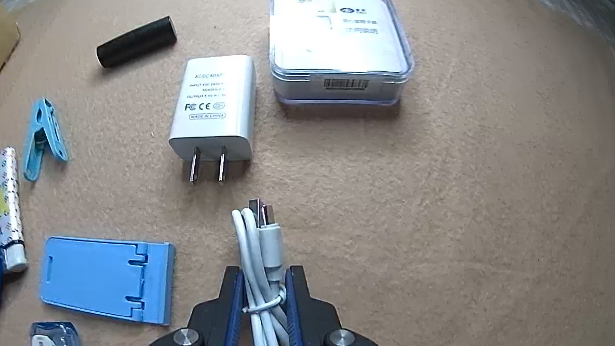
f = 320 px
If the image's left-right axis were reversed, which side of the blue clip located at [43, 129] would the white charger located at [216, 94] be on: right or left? left
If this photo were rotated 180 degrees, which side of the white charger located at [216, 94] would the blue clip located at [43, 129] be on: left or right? right
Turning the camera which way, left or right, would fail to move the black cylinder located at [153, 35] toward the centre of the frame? right
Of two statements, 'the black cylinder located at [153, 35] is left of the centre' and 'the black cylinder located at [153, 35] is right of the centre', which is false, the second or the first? the second
